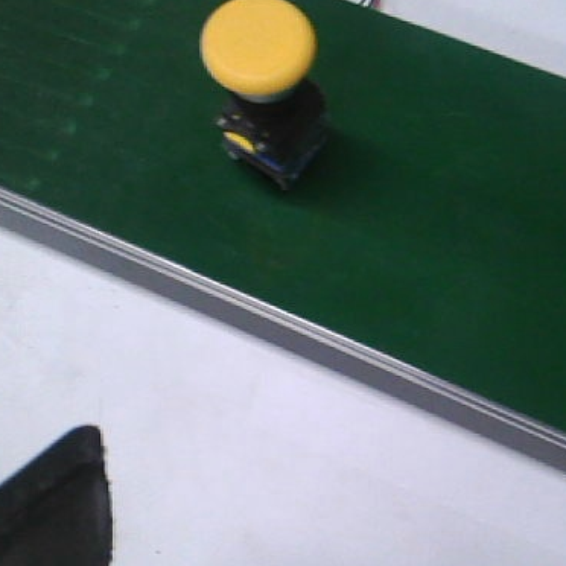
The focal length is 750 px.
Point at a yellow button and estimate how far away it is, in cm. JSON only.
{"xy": [257, 37], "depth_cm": 24.0}
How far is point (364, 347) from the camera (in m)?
0.29
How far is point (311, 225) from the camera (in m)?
0.30
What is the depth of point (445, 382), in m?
0.28
